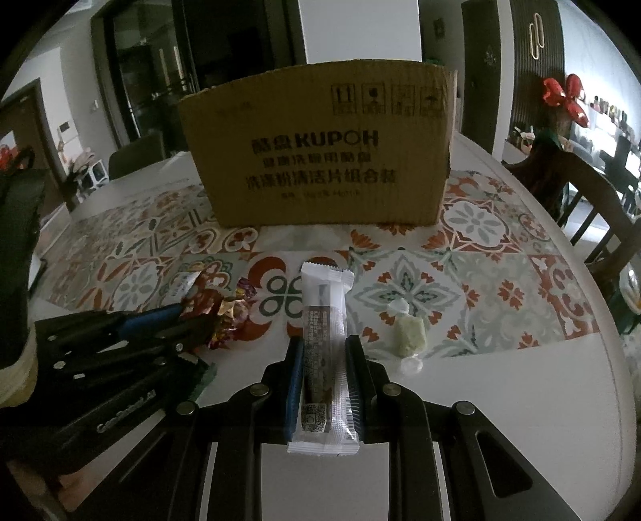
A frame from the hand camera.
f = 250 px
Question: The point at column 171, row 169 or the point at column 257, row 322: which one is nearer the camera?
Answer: The point at column 257, row 322, by the look of it.

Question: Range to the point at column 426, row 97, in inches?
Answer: It's roughly 5.1 inches from the lens.

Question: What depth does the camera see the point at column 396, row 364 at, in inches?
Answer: Depth: 5.5 inches.

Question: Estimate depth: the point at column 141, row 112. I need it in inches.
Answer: The depth is 45.1 inches.

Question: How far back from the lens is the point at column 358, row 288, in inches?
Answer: It's 7.2 inches away.

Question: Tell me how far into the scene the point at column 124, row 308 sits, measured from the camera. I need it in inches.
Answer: Roughly 7.6 inches from the viewpoint.

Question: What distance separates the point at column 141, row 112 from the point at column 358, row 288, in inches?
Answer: It's about 82.1 inches.

